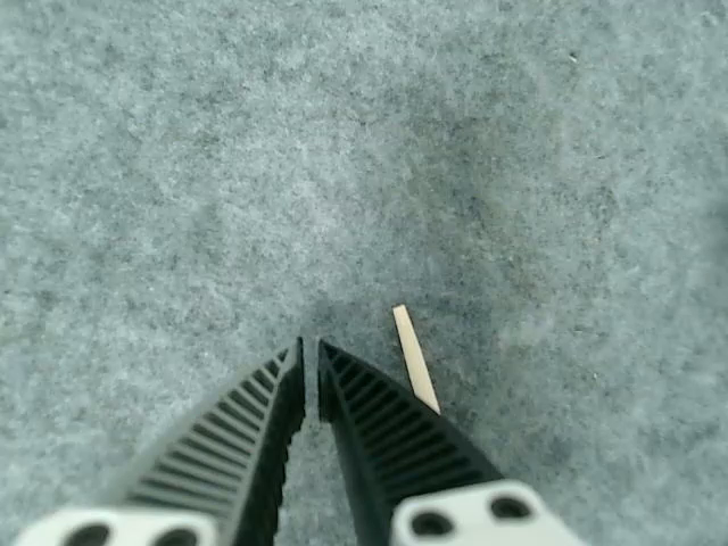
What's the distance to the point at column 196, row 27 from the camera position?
17.6 centimeters
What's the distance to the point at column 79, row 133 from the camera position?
17.7 centimeters
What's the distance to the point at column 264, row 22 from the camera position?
17.8 centimeters
